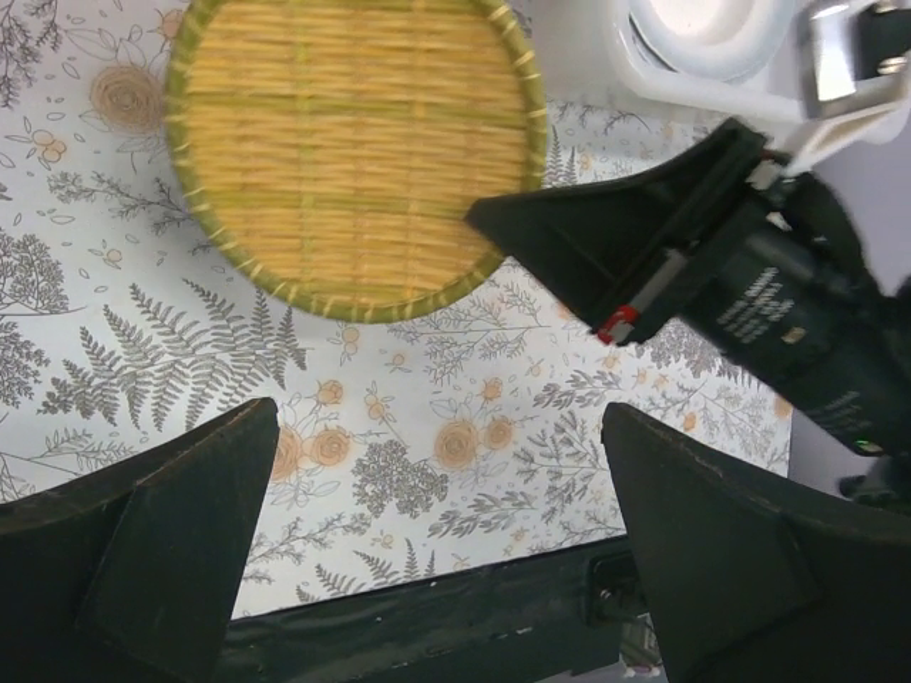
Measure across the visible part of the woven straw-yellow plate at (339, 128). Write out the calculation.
Actual size ≈ 17.4 cm
Edge pixels: (174, 161), (543, 161)
Size in pixels = 543 - 174 = 369 px
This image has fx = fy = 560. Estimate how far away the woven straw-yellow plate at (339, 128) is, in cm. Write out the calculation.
Depth = focal length · actual size / size in pixels = 560 · 17.4 / 369 = 26.4 cm
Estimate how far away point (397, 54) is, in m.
0.247
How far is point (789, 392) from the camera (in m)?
0.236
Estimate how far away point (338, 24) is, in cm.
24.3
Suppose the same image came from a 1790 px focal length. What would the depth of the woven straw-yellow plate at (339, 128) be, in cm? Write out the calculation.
Depth = focal length · actual size / size in pixels = 1790 · 17.4 / 369 = 84.4 cm
